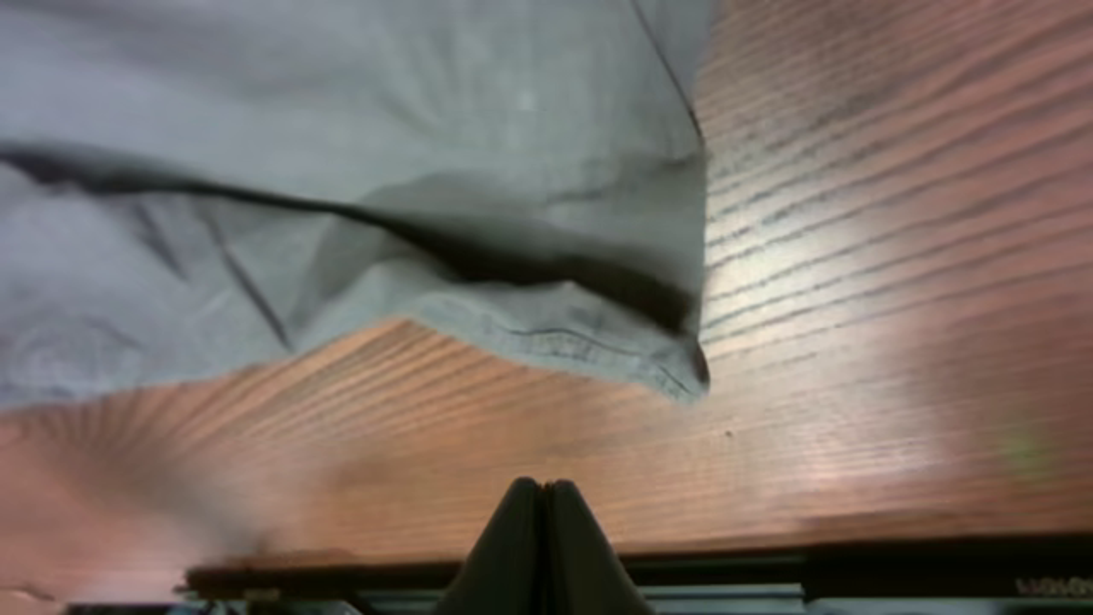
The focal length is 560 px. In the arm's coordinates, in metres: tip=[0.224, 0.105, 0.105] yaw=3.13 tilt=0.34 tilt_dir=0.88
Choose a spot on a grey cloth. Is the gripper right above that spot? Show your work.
Grey cloth: pixel (301, 169)
Where the gripper would land: (616, 205)
Error right in the picture ≈ -0.103 m
Error up in the picture ≈ 0.006 m
Picture right, in the arm's axes = (cos(yaw), sin(yaw)) = (cos(3.13), sin(3.13)) = (-1.000, 0.012)
Picture up, in the arm's axes = (-sin(yaw), cos(yaw)) = (-0.012, -1.000)
Move = error right × picture right + error up × picture up = -0.103 × (-1.000, 0.012) + 0.006 × (-0.012, -1.000) = (0.103, -0.007) m
Target = tip + move = (0.224, 0.105) + (0.103, -0.007) = (0.327, 0.098) m
Distance to move = √(0.103² + (-0.007)²) = 0.103 m
Lined up (within 0.02 m)? 0.103 ≥ 0.02, so no
